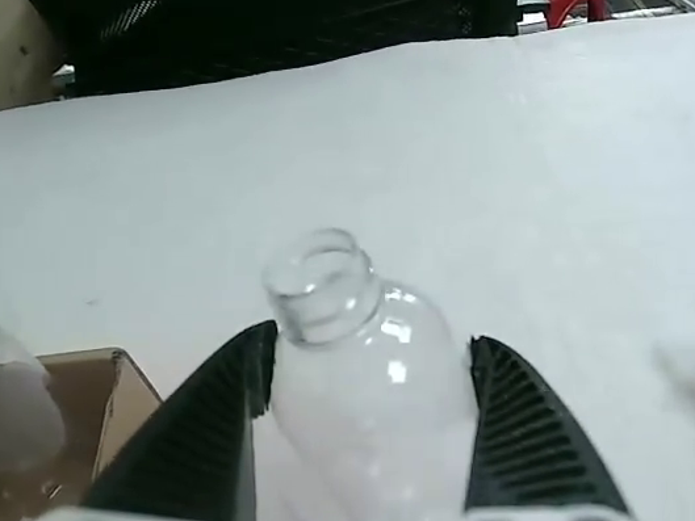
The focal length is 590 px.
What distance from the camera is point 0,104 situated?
45.57 inches

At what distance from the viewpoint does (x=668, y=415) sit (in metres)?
0.210

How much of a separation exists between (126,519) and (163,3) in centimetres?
53.8

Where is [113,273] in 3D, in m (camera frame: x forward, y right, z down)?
(0.306, -0.118, 0.007)

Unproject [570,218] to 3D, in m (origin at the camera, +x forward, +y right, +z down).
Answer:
(0.287, 0.109, -0.021)

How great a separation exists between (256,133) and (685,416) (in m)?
0.284

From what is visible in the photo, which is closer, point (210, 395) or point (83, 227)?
point (210, 395)

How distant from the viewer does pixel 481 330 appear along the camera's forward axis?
248mm

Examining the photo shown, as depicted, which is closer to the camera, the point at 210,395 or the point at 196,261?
the point at 210,395

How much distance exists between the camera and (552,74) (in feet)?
1.249

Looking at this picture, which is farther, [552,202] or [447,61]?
[447,61]

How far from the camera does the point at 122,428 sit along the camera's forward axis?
17.9 centimetres

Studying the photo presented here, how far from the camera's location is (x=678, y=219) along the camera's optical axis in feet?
0.908

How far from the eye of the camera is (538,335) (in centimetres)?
24.2

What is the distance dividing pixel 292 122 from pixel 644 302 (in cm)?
23.6

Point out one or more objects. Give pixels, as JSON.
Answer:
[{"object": "clear bottle", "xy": [327, 280]}]

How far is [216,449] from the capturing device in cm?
9.7

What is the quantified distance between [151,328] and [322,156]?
5.59 inches
